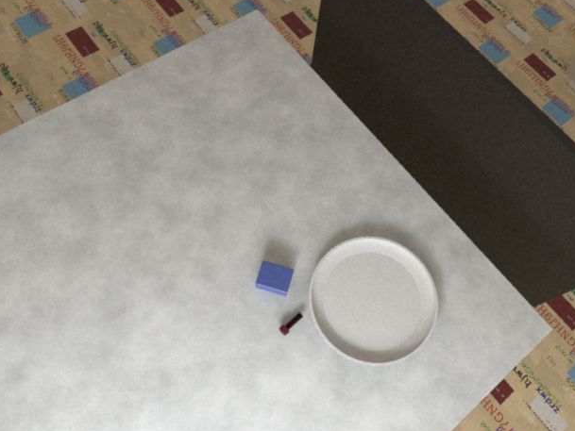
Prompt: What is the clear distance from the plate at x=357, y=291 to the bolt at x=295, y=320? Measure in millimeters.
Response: 14

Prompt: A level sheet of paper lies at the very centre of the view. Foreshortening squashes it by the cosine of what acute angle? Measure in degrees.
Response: 24

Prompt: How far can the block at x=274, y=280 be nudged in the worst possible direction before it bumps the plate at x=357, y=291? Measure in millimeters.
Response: 31

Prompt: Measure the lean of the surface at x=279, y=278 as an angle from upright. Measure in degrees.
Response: 90

